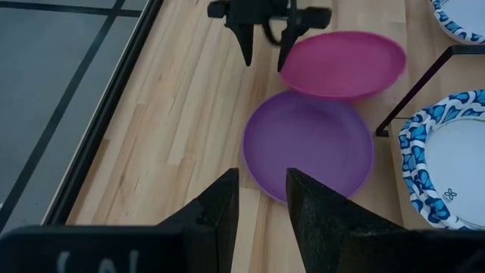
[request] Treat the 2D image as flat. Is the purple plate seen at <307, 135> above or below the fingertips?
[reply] above
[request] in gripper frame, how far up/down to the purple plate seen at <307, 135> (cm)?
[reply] 7.5 centimeters down
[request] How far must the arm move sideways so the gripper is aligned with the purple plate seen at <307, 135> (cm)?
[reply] 9.2 centimeters to the right
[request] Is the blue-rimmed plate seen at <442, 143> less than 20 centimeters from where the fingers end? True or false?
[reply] false
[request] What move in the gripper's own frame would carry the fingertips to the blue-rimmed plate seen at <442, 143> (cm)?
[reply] 23.3 centimeters to the right / 5.2 centimeters down / 18.3 centimeters forward
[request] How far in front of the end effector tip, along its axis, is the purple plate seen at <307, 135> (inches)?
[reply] about 11.1 inches
